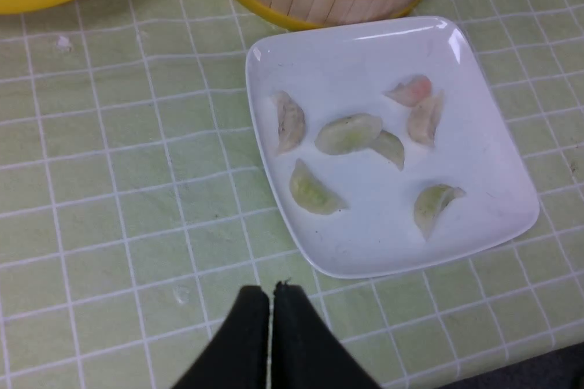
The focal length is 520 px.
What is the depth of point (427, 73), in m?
0.515
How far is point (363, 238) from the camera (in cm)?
44.5
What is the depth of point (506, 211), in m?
0.473
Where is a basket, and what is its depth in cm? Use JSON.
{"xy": [302, 4], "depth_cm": 47.9}
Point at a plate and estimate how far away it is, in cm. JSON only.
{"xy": [337, 65], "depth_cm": 49.8}
